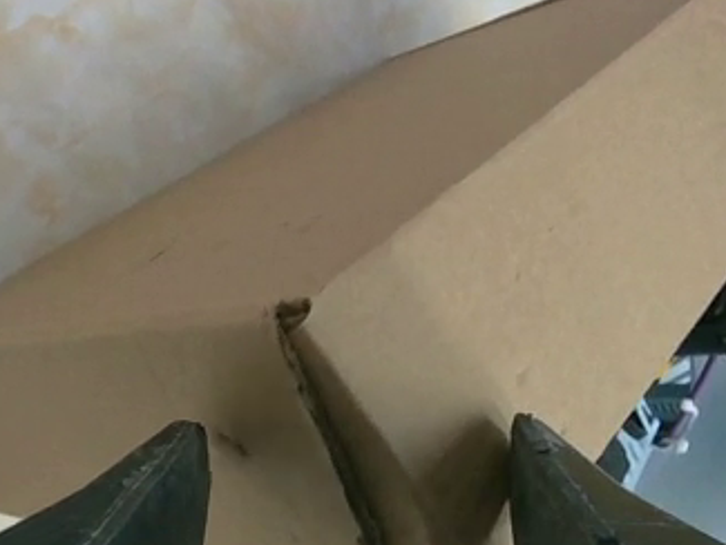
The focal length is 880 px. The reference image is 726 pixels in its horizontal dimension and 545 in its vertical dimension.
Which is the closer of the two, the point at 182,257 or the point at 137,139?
the point at 182,257

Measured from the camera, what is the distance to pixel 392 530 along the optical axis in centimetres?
13.5

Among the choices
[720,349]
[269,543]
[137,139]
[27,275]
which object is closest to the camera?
[269,543]

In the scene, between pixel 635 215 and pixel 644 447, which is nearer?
pixel 635 215

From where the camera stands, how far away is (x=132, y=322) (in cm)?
15.6

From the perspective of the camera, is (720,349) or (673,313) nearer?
(673,313)

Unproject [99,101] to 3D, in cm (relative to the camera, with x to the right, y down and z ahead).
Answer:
(-9.3, -6.0, 30.9)

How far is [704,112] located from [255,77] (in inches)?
7.69

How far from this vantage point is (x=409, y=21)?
43.5 centimetres

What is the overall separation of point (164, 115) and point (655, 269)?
0.665 feet

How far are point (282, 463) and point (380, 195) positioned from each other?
5.7cm

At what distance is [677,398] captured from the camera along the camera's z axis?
594 mm

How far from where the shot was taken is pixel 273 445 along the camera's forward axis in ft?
0.462

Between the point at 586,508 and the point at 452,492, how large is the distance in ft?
0.127

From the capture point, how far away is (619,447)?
537mm

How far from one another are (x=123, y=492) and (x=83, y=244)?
18.2cm

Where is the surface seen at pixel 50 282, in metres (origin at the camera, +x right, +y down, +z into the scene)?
(-0.086, 0.003, 0.237)

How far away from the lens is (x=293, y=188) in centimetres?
21.0

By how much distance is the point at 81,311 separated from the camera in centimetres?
18.1

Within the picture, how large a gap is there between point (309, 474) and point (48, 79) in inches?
8.26

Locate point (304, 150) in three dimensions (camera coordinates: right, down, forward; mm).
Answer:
(-17, -36, 261)

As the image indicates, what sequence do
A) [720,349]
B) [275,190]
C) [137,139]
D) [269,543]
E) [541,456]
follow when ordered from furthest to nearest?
[720,349]
[137,139]
[275,190]
[269,543]
[541,456]

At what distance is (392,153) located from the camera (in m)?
0.204
